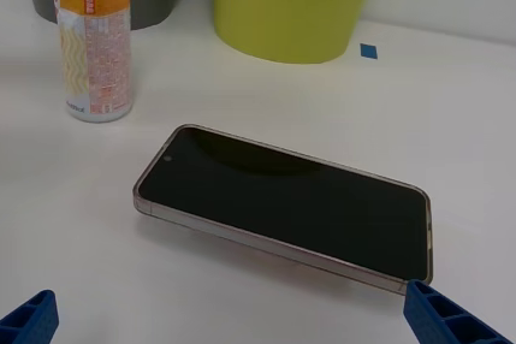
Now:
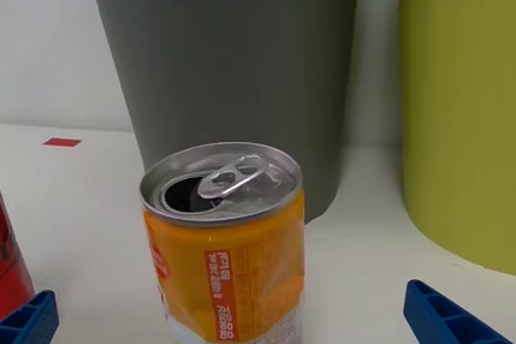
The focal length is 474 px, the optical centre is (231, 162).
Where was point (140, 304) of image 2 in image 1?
[28, 57]
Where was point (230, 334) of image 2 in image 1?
[91, 10]
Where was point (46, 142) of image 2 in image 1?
out of view
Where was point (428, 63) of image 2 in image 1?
out of view
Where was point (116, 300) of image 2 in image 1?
[10, 54]
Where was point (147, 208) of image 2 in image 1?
out of view
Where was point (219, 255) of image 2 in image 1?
out of view
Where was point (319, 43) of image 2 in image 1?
out of view
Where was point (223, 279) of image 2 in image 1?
out of view
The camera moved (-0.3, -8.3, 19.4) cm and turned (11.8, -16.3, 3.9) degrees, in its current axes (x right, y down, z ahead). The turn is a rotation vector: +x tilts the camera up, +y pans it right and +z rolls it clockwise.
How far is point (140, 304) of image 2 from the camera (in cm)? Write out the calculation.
Same point in image 1: (28, 57)
Lens distortion: small
Corrected for the turn = (28, 57) rotated by (-11.8, 16.3, -3.9) degrees = (174, 169)
Parallax in y = 169 - 304 = -135 px
Pixels from centre = 169 - 162 = 7 px
Depth = (focal length * move down - pixels from centre * move ahead) / parallax = (474 * (-8.3) - 7 * 19.4) / (-135) = (-3934.2 - 135.8) / (-135) = -4070 / (-135) = 30.1 cm
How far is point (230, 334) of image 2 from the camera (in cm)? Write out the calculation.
Same point in image 1: (91, 10)
Lens distortion: small
Corrected for the turn = (91, 10) rotated by (-11.8, 16.3, -3.9) degrees = (227, 121)
Parallax in y = 121 - 334 = -213 px
Pixels from centre = 121 - 162 = -41 px
Depth = (focal length * move down - pixels from centre * move ahead) / parallax = (474 * (-8.3) - (-41) * 19.4) / (-213) = (-3934.2 - (-795.4)) / (-213) = -3138.8 / (-213) = 14.7 cm
